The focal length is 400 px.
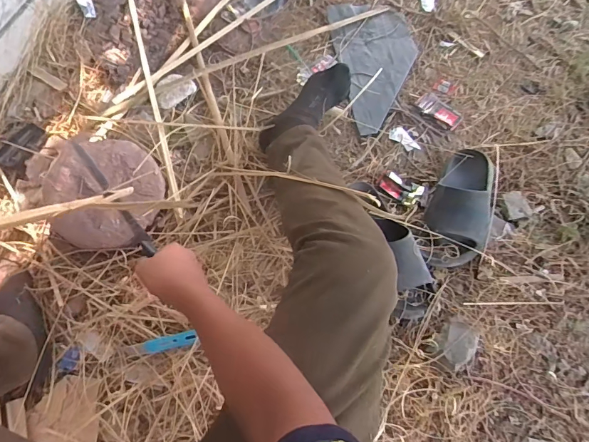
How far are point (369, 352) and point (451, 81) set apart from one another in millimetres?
752

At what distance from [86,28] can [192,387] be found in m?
0.844

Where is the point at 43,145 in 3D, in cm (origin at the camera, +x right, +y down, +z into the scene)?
(-53.5, -16.2, 82.2)

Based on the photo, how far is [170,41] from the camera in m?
0.965

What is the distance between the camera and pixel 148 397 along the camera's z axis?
687mm

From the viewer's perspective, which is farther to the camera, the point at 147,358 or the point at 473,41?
the point at 473,41

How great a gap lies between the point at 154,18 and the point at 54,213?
0.746 metres

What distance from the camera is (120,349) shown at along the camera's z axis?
0.712 metres

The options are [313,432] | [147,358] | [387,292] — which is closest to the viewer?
[313,432]

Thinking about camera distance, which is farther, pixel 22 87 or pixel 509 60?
pixel 509 60

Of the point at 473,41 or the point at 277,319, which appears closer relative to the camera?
the point at 277,319

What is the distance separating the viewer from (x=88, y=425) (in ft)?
2.121

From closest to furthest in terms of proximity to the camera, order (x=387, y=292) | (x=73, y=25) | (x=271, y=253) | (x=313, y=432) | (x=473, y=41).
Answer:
(x=313, y=432)
(x=387, y=292)
(x=271, y=253)
(x=73, y=25)
(x=473, y=41)

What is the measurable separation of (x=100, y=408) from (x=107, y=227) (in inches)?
12.13

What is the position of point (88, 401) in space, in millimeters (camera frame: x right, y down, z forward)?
(-347, 304, 652)

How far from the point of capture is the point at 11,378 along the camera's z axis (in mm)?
581

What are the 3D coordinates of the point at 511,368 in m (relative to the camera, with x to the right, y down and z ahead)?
(0.387, 0.264, 0.731)

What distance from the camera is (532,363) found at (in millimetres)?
730

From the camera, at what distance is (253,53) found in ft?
3.156

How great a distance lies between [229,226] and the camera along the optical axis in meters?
0.810

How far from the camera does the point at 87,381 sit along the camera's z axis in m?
0.676

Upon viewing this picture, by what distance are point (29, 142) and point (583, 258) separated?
3.763ft

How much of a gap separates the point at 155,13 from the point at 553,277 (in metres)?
1.075
